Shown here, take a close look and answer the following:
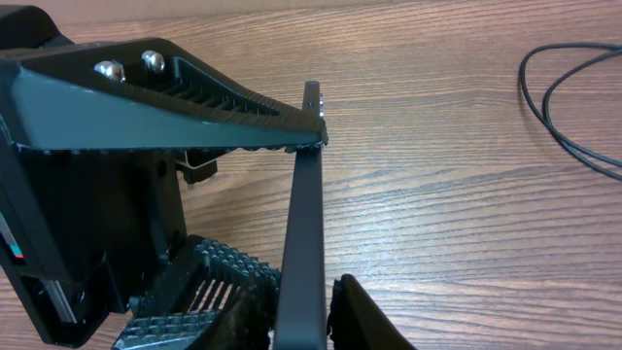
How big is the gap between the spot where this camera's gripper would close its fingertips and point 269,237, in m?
0.25

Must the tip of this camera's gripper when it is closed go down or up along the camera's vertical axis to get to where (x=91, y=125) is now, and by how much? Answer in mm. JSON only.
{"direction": "up", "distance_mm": 47}

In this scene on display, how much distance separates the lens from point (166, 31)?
1.532 ft

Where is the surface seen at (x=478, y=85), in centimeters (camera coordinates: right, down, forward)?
(20.9, -10.9, 38.4)

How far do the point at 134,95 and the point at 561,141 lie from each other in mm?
421

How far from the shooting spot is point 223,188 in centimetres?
36.9

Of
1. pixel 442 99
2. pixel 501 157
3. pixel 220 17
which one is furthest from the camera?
pixel 220 17

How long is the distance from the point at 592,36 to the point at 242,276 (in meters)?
0.51

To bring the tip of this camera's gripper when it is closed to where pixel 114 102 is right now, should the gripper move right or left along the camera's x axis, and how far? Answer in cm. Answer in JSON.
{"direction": "left", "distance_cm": 4.8}

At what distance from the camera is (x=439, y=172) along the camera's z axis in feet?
1.15

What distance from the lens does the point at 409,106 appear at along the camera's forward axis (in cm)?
38.2

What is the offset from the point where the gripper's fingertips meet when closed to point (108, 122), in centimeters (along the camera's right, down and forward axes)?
(-5.1, -4.8, -1.5)

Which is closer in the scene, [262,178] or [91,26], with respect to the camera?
[262,178]

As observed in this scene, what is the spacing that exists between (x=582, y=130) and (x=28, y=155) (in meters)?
0.47

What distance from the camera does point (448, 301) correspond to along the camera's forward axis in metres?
0.30

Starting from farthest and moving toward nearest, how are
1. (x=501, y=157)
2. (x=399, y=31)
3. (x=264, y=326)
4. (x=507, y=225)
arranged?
(x=399, y=31)
(x=501, y=157)
(x=507, y=225)
(x=264, y=326)

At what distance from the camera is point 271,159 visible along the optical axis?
37.6 centimetres

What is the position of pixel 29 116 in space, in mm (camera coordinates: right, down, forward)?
(-67, -14, 75)

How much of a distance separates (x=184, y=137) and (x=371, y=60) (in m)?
0.37

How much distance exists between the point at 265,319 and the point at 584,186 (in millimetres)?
392

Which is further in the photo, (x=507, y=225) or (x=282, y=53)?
(x=282, y=53)

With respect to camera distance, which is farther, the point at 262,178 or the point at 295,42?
the point at 295,42

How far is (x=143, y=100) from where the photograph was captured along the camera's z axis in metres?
0.08

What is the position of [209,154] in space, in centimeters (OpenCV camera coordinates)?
(-5.9, -1.2, 18.8)

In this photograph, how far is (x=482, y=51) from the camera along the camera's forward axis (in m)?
0.40

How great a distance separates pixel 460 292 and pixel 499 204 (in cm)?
10.2

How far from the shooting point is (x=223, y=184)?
0.37m
